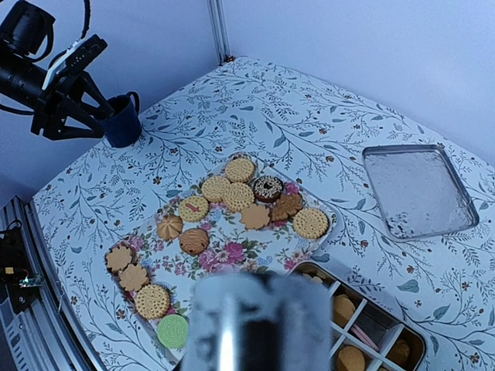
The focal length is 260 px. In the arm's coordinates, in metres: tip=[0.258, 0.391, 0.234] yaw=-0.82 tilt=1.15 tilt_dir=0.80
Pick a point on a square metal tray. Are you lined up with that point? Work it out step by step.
Square metal tray: at (417, 193)
Going straight down, the gripper lands at: (274, 352)
Error right in the image ≈ 0.251 m
Error up in the image ≈ 0.202 m
Image right, in the arm's axes = (cos(yaw), sin(yaw)) = (cos(-0.82), sin(-0.82)) = (0.682, -0.731)
Image up, in the arm's axes = (-sin(yaw), cos(yaw)) = (0.731, 0.682)
Move = error right × image right + error up × image up = 0.251 × (0.682, -0.731) + 0.202 × (0.731, 0.682) = (0.319, -0.046) m
New position = tip + move = (0.258, 0.391) + (0.319, -0.046) = (0.577, 0.345) m
Distance to move = √(0.319² + (-0.046)²) = 0.322 m
Lined up (within 0.02 m)? 0.322 ≥ 0.02, so no
